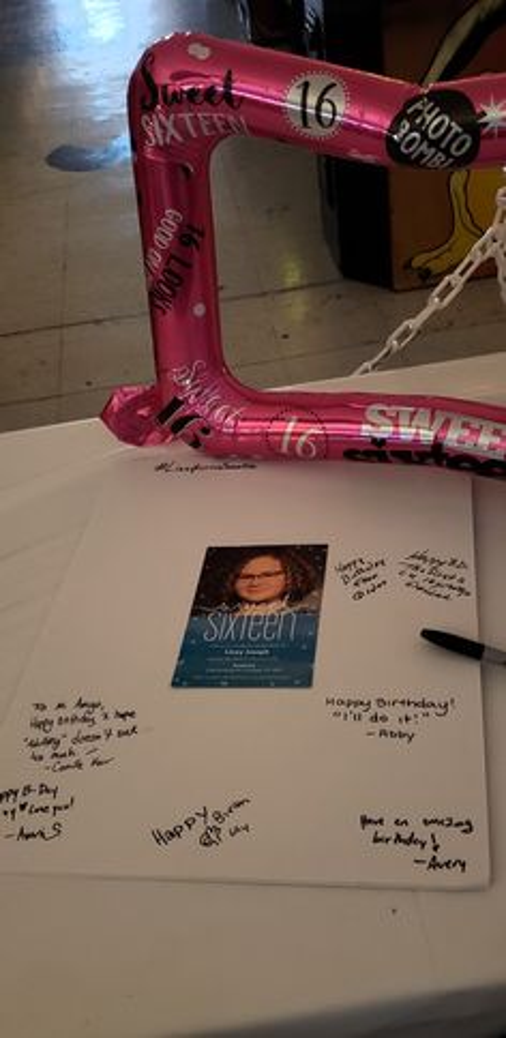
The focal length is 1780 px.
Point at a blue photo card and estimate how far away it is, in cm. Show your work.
Pixel: (254, 618)
Edge pixels: (202, 687), (309, 545)
Size in the image = √((309 - 202)² + (687 - 545)²) = 178 px
Actual size ≈ 17.0 cm
Depth = focal length × actual size / size in the image = 1780 × 17.0 / 178 = 170.0 cm
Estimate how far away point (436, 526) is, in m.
1.787
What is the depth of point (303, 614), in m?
1.699
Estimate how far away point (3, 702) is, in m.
1.661
